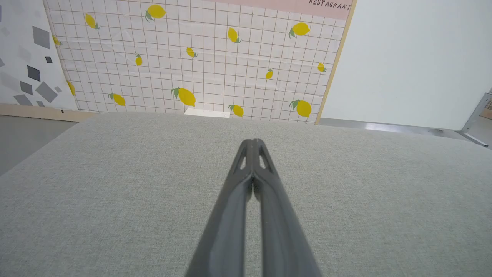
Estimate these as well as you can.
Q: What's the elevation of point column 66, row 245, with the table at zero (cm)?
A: Its height is 0.0 centimeters.
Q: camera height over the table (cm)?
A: The camera is at 20.2 centimeters.
